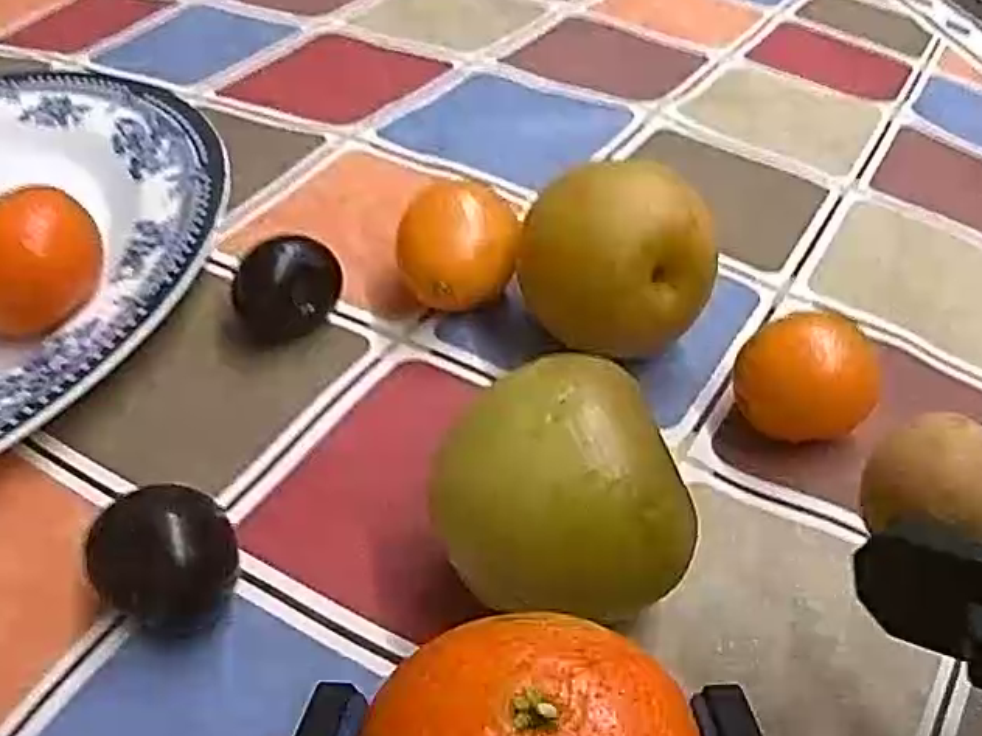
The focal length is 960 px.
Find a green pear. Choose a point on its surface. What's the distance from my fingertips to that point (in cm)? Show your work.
Where the fingertips would meet: at (525, 718), depth ~ 13.1 cm
Green pear: at (558, 496), depth ~ 15.6 cm
Forward = object depth - fingertip depth = 15.6 - 13.1 = 2.5 cm
Right of the fingertips ~ 0.5 cm
Down from the fingertips ~ -3.0 cm
Distance = sqrt(forward**2 + right**2 + down**2) = sqrt(2.5**2 + 0.5**2 + (-3.0)**2) = 3.9 cm
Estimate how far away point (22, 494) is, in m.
0.196
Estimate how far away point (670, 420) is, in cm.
22.4
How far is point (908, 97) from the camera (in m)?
0.369
